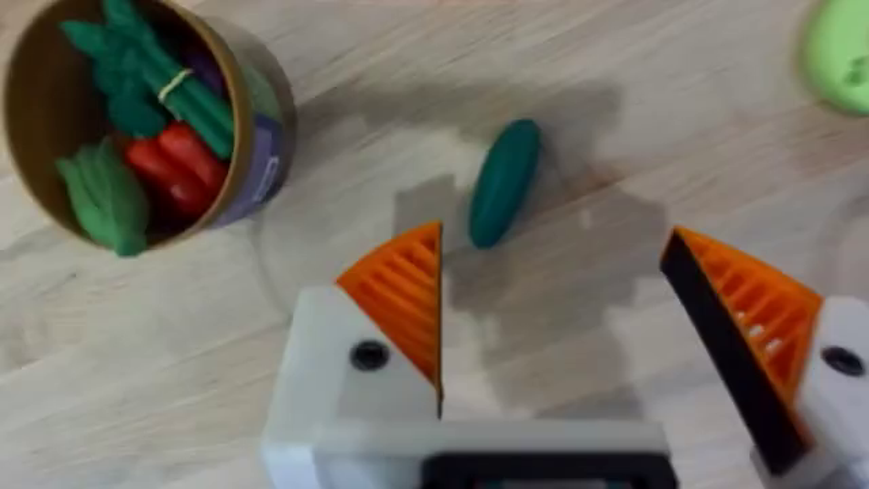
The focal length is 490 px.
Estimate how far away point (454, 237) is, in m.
0.358
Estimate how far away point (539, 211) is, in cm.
35.1
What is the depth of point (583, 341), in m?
0.351
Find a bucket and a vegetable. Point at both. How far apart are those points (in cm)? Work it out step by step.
Bucket: pixel (258, 150), depth ≈ 30.2 cm
Vegetable: pixel (505, 182), depth ≈ 31.7 cm
Gap across the image ≈ 15.4 cm
Depth gap = 31.7 - 30.2 = 1.5 cm
Total distance = sqrt(gap across the image^2 + depth gap^2) = sqrt(15.4^2 + 1.5^2) = 15.5 cm
